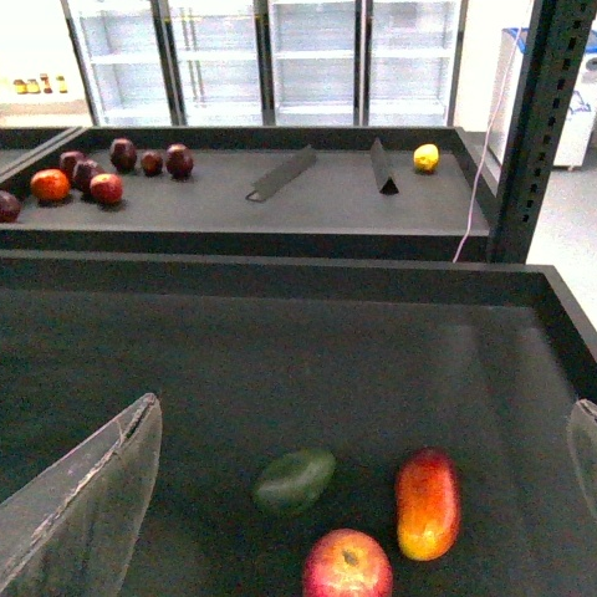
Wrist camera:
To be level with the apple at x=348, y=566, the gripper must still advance 17 centimetres.
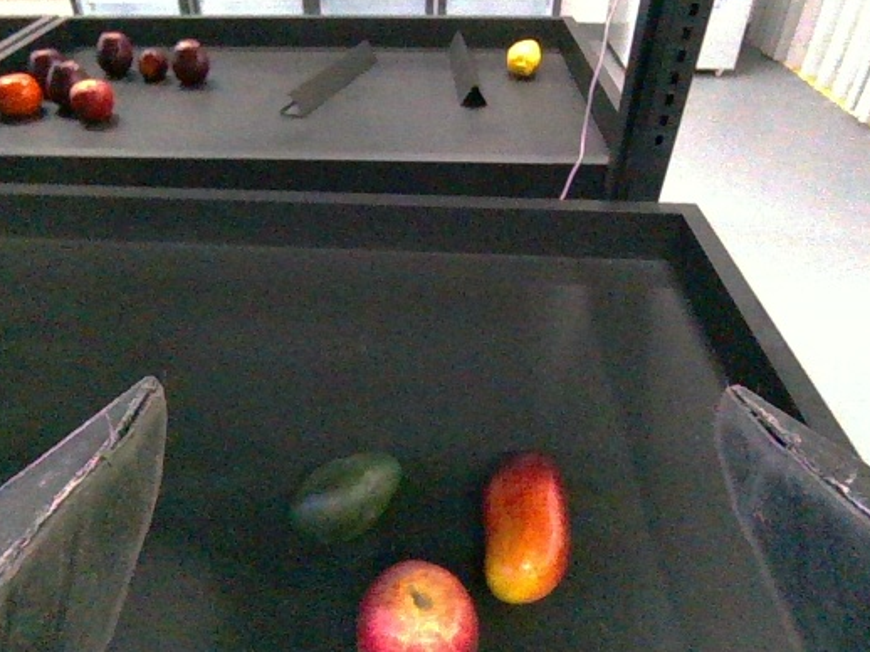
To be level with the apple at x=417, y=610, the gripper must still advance 17 centimetres.
